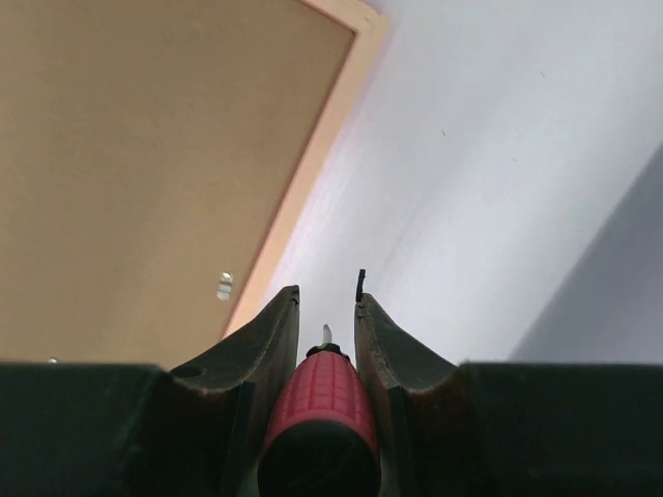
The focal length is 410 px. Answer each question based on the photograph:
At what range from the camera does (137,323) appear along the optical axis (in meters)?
0.296

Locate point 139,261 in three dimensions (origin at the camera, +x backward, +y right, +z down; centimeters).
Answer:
(-27.8, -13.3, 0.9)

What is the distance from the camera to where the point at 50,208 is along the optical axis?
0.253 m

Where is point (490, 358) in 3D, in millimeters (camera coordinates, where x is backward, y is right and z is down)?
(-384, 150, 105)

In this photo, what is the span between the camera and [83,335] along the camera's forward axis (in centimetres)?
29.3

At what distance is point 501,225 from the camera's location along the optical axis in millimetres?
327

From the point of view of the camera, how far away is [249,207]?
27.7 centimetres

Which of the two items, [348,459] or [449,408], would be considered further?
[348,459]

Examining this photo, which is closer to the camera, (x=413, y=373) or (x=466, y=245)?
(x=413, y=373)

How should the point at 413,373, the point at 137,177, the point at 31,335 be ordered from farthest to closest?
the point at 31,335, the point at 137,177, the point at 413,373

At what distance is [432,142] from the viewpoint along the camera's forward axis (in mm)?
289

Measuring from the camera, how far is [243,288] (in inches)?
11.81

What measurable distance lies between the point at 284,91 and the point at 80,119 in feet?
0.400

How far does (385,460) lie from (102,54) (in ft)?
0.839

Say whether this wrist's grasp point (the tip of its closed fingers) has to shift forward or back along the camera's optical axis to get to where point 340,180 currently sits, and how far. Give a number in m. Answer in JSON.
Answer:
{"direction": "forward", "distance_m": 0.141}

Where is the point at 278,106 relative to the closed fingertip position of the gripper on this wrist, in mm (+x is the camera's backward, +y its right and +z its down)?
(-107, -32, -108)

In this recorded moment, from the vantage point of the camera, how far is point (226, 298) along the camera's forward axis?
30.1 centimetres

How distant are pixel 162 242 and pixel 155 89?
9.8 centimetres

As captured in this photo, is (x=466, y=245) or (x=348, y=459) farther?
(x=466, y=245)

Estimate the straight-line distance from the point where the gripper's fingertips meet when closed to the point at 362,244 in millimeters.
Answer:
166

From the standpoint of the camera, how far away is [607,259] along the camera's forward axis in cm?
36.0

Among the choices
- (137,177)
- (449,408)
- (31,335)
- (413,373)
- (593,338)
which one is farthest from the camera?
(593,338)

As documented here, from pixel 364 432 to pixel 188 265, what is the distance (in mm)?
234

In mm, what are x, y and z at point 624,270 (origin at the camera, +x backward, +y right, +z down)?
(-368, 267, 21)

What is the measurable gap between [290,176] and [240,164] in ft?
0.110

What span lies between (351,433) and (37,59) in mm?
261

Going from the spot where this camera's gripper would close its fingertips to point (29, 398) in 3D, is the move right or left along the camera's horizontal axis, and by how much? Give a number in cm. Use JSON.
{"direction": "left", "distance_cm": 2.1}
